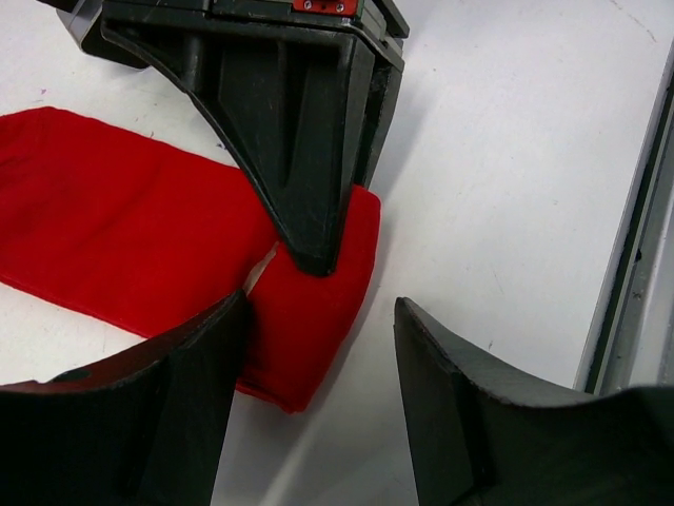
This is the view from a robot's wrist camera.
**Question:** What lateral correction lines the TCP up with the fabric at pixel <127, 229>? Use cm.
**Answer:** 8.3 to the left

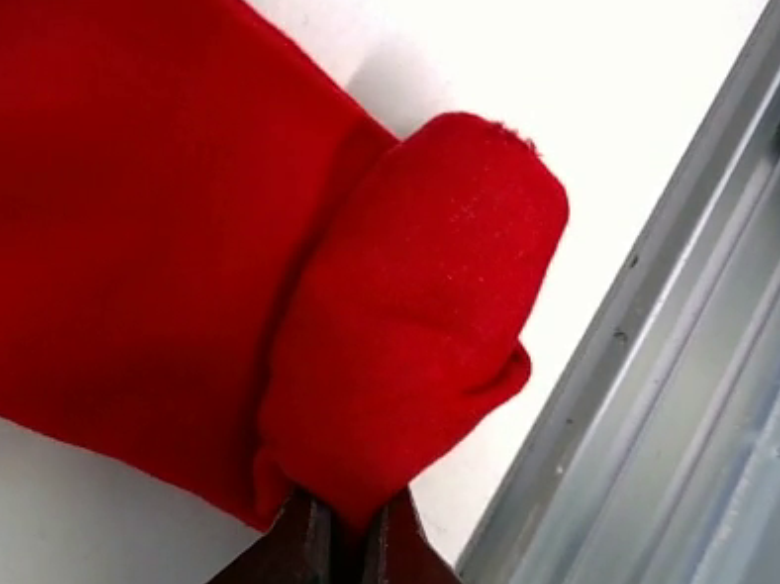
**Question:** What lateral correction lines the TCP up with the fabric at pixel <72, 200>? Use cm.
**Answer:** 4.6 to the left

